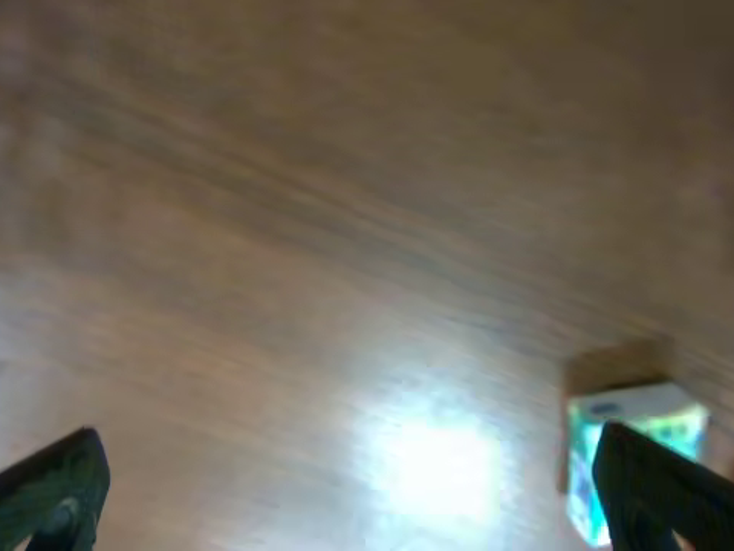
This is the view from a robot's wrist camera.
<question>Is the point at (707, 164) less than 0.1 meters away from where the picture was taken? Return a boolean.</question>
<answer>False</answer>
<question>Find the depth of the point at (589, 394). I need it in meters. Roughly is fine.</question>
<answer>The camera is separated from the point at (589, 394) by 0.25 meters.</answer>
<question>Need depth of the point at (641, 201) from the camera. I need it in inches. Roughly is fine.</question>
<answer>Relative to the camera, the point at (641, 201) sits at a depth of 8 inches.</answer>
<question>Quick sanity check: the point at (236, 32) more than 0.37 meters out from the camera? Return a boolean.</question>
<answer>False</answer>
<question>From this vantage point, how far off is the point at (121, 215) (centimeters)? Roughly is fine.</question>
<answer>Measured from the camera, the point at (121, 215) is 19 centimeters away.</answer>
